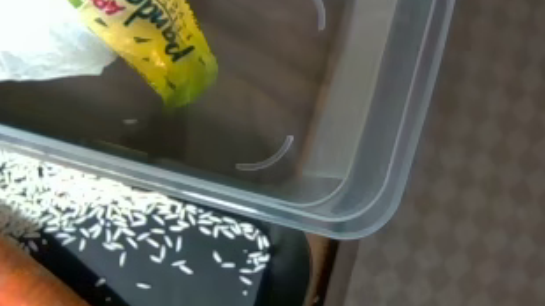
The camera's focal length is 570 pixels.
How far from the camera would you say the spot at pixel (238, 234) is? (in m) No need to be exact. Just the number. 0.27
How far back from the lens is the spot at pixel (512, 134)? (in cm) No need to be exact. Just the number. 30
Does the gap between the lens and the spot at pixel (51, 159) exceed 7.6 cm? yes
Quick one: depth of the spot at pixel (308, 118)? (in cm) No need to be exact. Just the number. 28
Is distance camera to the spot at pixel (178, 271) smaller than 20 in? yes
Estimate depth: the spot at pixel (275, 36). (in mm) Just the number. 279
